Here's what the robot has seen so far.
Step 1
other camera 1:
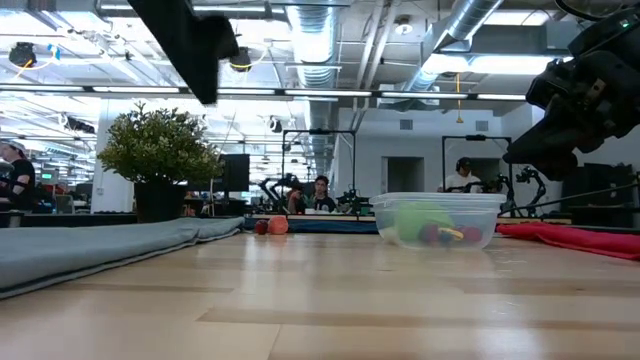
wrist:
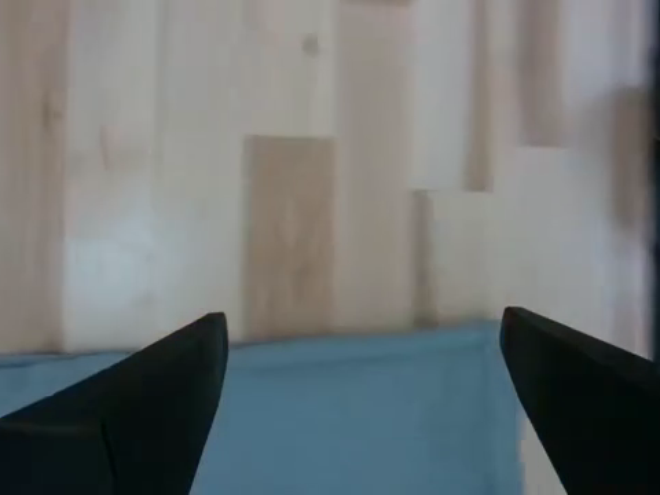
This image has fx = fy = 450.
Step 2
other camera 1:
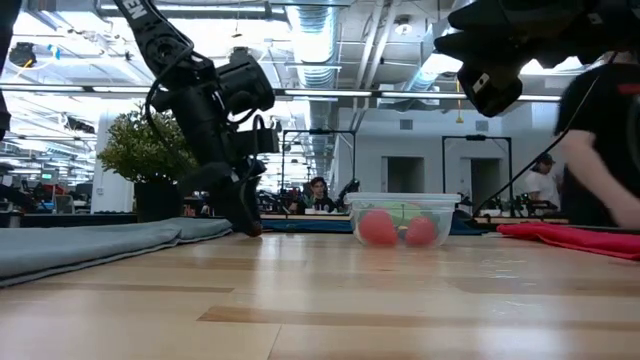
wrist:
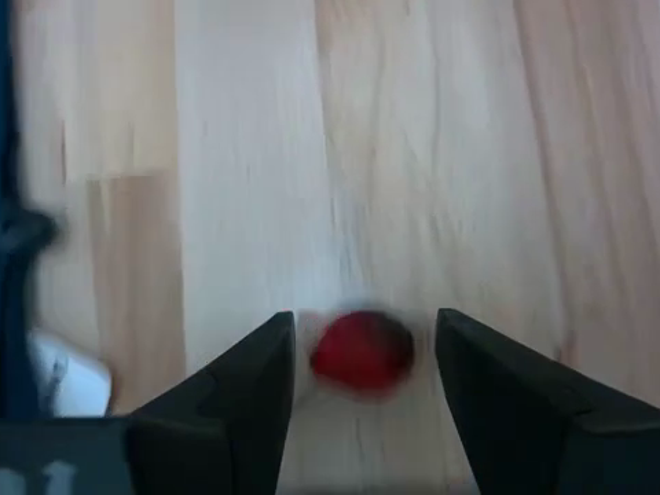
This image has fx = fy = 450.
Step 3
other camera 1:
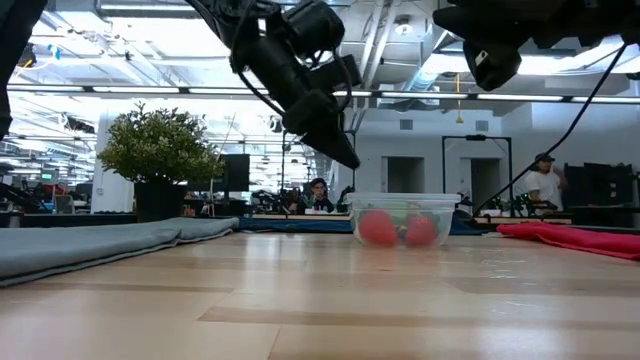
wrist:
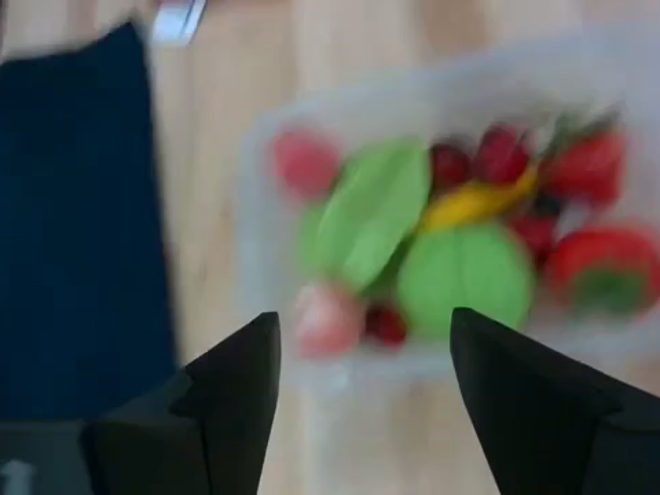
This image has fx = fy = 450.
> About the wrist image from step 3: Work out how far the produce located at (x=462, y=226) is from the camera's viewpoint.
That's 17.5 cm.
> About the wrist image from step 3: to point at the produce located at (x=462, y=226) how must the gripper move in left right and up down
4.5 cm right and 0.5 cm up in the tool frame.
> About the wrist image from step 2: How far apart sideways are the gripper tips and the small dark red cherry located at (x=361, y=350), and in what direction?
About 0.1 cm left.
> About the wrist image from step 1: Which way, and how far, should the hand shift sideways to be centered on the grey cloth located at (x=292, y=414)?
It's 2.5 cm left.
